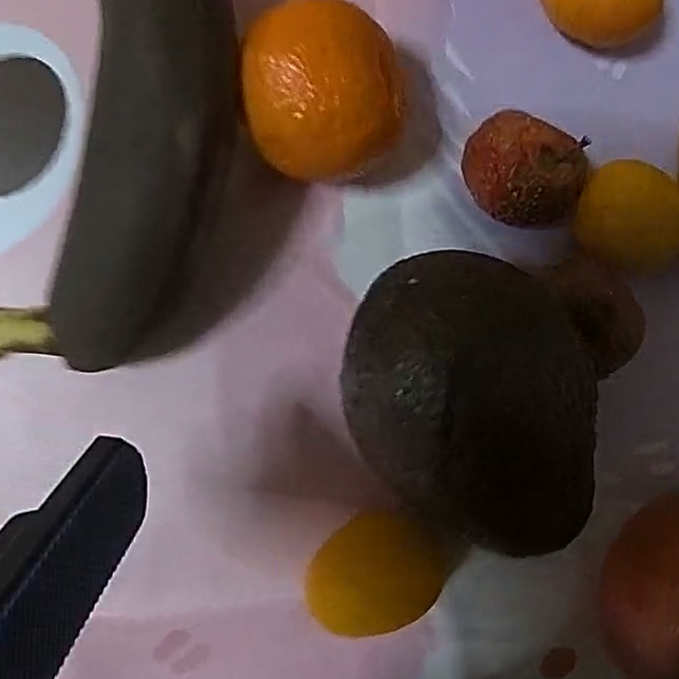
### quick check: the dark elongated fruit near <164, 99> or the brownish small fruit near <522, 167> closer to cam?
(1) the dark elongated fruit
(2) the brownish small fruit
1

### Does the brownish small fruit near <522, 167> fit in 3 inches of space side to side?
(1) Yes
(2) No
1

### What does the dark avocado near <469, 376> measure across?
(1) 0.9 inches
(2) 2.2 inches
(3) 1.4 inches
2

